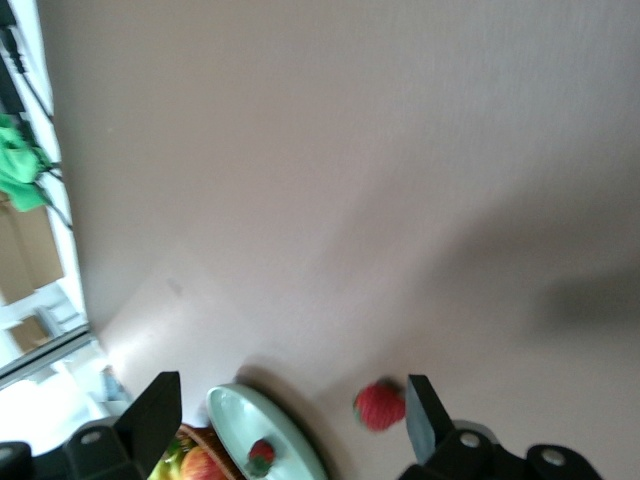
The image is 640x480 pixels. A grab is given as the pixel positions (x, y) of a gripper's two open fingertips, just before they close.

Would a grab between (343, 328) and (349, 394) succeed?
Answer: No

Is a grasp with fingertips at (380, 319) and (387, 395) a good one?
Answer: No

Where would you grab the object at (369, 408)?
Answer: [[353, 389], [409, 420]]

